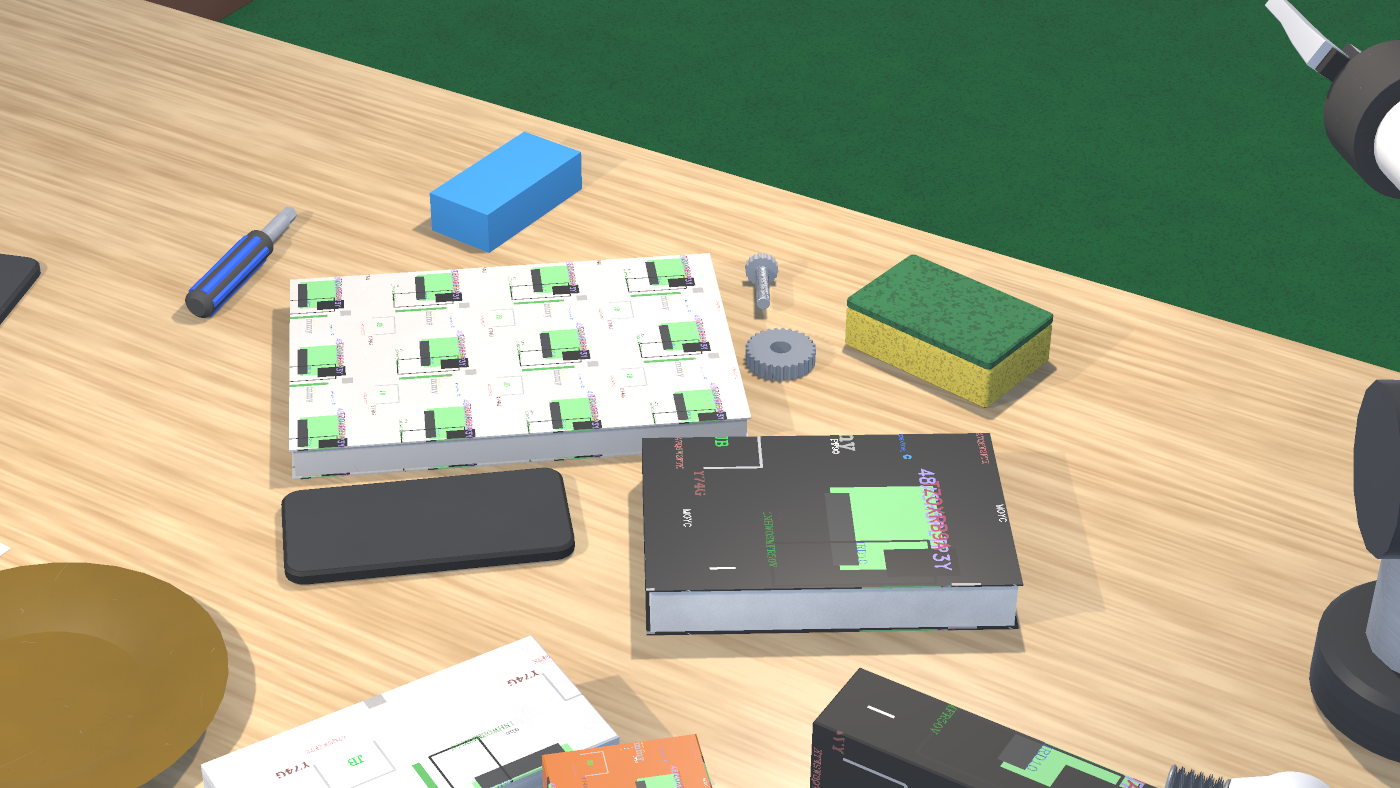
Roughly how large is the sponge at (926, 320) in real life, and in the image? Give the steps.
Physical span ≈ 10.8 cm
Endpoints: (857, 291), (1037, 368)
Span in pixels = √((1037 - 857)² + (368 - 291)²) = 196 px
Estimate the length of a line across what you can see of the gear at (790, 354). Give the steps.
Physical span ≈ 3.9 cm
Endpoints: (745, 354), (815, 354)
Span in pixels = 815 - 745 = 70 px
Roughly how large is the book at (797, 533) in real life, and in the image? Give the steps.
Physical span ≈ 18.0 cm
Endpoints: (644, 536), (1011, 530)
Span in pixels = √((1011 - 644)² + (536 - 530)²) = 367 px
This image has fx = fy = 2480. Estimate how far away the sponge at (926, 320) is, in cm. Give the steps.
Distance from the camera = focal length × physical span / span in pixels = 2480 × 10.8 / 196 = 136.7 cm
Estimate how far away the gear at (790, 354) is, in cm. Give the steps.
Distance from the camera = focal length × physical span / span in pixels = 2480 × 3.9 / 70 = 138.2 cm
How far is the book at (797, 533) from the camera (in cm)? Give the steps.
Distance from the camera = focal length × physical span / span in pixels = 2480 × 18.0 / 367 = 121.6 cm
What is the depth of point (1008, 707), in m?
1.153
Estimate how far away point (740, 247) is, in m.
1.481
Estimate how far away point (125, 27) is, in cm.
170.9
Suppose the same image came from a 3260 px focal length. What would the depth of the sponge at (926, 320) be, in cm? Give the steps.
Distance from the camera = focal length × physical span / span in pixels = 3260 × 10.8 / 196 = 179.6 cm
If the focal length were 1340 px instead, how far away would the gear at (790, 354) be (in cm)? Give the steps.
Distance from the camera = focal length × physical span / span in pixels = 1340 × 3.9 / 70 = 74.7 cm
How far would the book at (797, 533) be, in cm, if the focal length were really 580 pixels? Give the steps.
Distance from the camera = focal length × physical span / span in pixels = 580 × 18.0 / 367 = 28.4 cm
